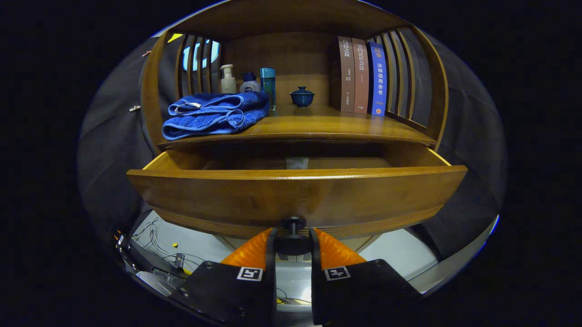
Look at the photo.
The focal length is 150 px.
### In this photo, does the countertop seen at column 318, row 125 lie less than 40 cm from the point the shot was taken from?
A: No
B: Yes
B

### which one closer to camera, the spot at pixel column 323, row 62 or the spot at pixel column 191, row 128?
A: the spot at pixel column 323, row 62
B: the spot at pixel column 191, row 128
B

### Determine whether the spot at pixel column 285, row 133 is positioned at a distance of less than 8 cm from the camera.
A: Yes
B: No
B

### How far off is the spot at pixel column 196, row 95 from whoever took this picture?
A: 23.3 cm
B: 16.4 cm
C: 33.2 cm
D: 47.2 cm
A

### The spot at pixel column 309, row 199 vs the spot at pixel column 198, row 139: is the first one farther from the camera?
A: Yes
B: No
B

